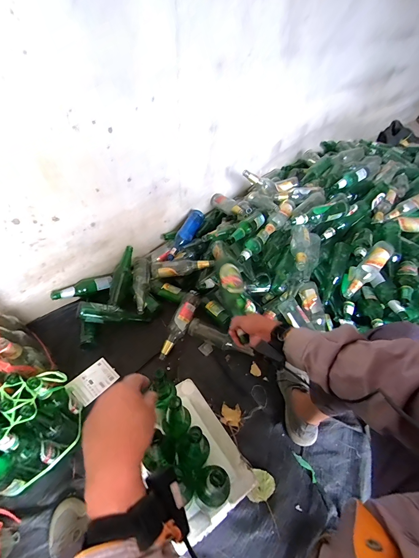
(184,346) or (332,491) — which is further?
(184,346)

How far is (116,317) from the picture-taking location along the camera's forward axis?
101.5 centimetres

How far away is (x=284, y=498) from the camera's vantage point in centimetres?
75.3

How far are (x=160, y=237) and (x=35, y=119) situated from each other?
0.631 m

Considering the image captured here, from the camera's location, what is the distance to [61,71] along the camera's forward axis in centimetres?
66.0

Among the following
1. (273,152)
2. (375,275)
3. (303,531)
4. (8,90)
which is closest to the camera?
(8,90)

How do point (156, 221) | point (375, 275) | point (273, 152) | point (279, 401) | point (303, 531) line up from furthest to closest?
1. point (273, 152)
2. point (156, 221)
3. point (375, 275)
4. point (279, 401)
5. point (303, 531)

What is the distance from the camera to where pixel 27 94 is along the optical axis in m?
0.638

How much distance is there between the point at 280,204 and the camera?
1.171m

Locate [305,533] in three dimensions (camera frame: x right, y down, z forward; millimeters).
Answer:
(243, 643, 705)

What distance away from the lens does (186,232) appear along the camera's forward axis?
1197mm

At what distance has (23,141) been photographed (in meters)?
0.687

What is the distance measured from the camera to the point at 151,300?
3.634ft

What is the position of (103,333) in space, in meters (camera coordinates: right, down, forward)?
(-0.381, 0.196, 1.002)

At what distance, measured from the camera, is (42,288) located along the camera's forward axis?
3.211ft

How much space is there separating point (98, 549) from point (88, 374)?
0.752 meters

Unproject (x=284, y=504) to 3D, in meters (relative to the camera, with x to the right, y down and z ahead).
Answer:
(0.201, 0.603, 0.744)

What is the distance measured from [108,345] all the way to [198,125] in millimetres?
867

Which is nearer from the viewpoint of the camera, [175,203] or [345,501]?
[345,501]

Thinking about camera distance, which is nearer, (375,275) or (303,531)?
(303,531)

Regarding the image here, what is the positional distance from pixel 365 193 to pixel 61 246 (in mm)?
1510

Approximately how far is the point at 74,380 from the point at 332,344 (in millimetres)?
819

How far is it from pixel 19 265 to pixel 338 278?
43.42 inches
